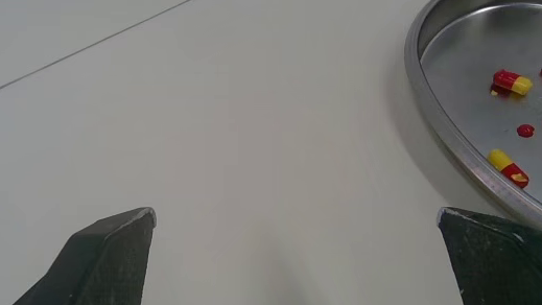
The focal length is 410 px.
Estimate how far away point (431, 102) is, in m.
0.185
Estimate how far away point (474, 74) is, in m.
0.210
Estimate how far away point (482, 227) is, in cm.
8.3
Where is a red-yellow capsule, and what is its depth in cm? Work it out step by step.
Position in the image: (501, 161)
Opposite edges: (491, 151), (525, 185)
Size in pixels = sqrt((525 - 491)**2 + (185 - 151)**2) = 48 px
True size ~ 2.0 cm
Distance = focal length * true size / size in pixels = 410 * 2.0 / 48 = 17.1 cm
